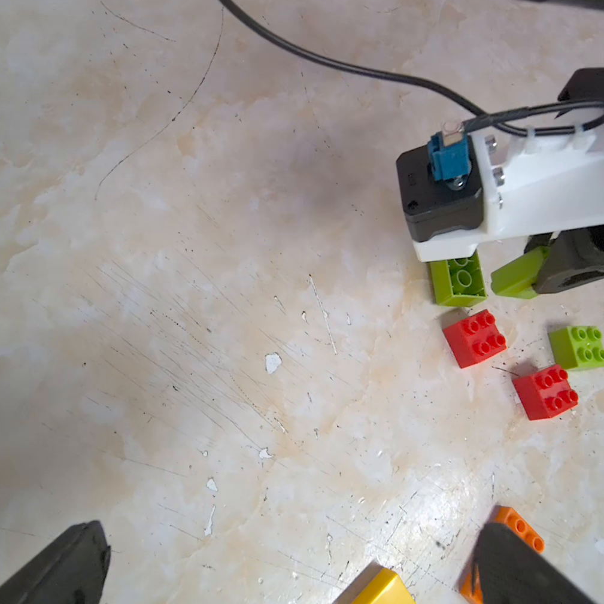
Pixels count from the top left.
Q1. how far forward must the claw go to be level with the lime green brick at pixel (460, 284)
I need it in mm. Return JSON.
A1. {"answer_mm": 222}

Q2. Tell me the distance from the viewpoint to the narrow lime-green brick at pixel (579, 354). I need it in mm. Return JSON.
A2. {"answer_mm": 315}

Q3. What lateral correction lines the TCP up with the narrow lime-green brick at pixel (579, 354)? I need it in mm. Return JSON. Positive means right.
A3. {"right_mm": 234}

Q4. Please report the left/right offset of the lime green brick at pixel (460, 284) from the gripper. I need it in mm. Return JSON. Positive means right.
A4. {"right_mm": 135}

